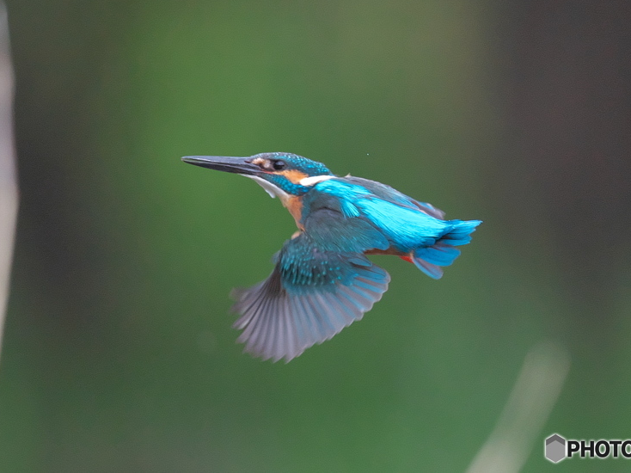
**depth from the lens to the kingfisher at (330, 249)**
596 mm

